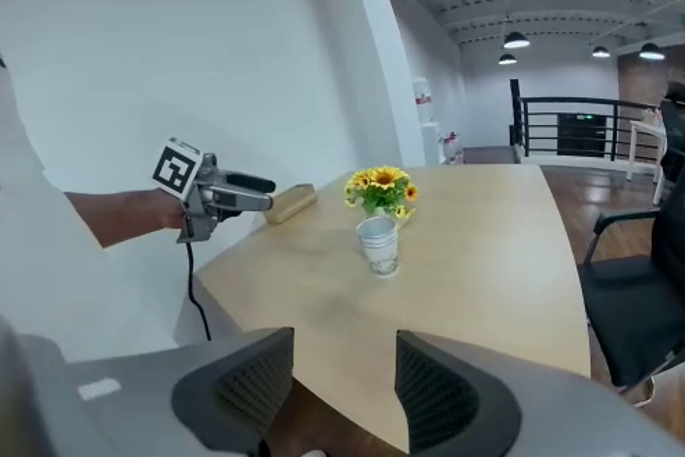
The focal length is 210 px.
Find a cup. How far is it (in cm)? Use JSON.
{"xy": [380, 245], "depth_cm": 37.1}
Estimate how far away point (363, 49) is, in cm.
106.9
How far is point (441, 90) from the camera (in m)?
3.387
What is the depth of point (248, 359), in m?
0.072
